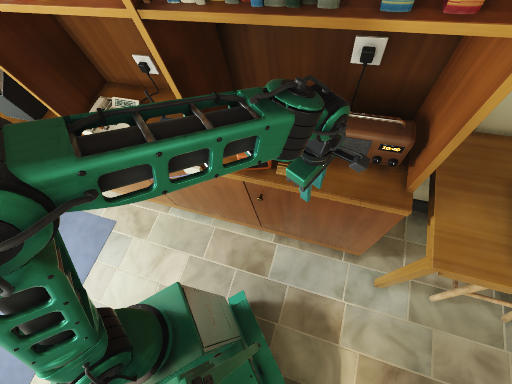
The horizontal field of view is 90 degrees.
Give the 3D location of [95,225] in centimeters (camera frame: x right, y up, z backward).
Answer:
(-109.4, -22.8, -174.9)

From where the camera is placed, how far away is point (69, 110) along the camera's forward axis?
1.111m

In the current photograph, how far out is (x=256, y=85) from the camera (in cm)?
98.9

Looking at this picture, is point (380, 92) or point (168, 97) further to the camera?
point (168, 97)

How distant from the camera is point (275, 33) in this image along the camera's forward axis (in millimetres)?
778

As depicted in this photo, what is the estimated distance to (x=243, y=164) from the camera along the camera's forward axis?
30.4 cm

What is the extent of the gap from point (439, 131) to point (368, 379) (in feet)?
3.815

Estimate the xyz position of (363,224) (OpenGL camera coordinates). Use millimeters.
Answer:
(412, -125, -984)

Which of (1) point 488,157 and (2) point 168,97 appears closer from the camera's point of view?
(1) point 488,157

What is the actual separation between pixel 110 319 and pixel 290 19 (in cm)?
66.7

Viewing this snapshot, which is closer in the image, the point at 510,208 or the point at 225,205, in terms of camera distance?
the point at 510,208

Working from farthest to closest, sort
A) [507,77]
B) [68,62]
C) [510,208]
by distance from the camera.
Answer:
[68,62] > [510,208] > [507,77]

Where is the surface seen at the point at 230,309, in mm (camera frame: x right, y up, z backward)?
(-124, -570, -1245)

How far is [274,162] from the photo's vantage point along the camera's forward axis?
36.44 inches

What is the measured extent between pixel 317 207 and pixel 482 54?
1.986 feet

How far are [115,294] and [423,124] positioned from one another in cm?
174.8

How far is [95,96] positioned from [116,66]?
0.630 feet

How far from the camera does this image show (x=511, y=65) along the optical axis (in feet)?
1.374

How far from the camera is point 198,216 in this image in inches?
65.89

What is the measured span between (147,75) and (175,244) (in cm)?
97.9

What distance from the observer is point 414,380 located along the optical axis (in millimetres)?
1170

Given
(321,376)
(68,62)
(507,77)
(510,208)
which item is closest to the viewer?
(507,77)

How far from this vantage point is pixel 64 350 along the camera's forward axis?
364mm
